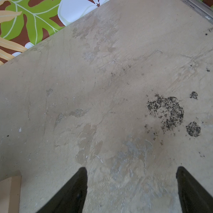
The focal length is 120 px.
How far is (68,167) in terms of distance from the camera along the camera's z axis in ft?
0.659

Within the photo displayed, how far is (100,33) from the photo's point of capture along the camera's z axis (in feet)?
0.969

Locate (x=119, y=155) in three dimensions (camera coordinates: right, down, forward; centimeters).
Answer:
(2.1, 6.7, 17.3)

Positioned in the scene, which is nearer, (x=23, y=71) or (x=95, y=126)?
(x=95, y=126)

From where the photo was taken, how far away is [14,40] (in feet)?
1.308

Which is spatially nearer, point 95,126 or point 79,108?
point 95,126

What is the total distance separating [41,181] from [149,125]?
0.608 ft

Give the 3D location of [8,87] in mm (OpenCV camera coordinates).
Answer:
(-232, -44, 348)

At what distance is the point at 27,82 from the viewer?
325 millimetres

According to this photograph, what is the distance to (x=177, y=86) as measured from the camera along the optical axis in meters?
0.172

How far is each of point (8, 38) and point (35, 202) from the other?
1.296 ft

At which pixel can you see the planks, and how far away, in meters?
(3, 195), 0.214 meters

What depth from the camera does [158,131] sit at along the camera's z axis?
0.530 feet

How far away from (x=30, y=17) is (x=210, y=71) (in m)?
0.444

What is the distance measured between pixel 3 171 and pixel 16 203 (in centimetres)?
6.7

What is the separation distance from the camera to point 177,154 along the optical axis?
14.2cm

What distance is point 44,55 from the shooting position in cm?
34.5

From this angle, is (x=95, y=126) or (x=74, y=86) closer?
(x=95, y=126)
